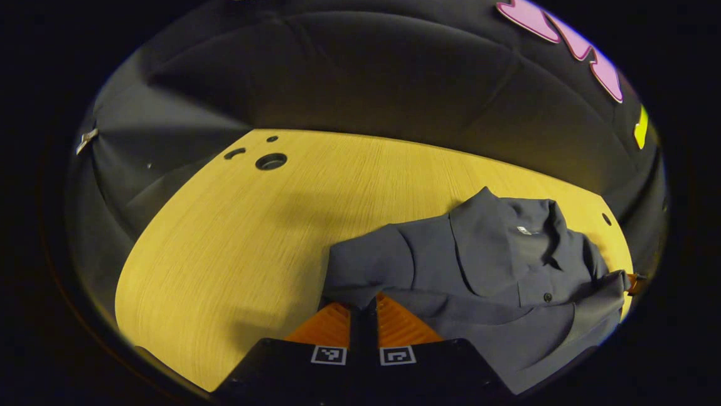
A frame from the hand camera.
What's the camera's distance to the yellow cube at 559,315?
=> no yellow cube visible
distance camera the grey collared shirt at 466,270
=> approx. 163 millimetres
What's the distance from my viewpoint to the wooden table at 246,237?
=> approx. 187 millimetres
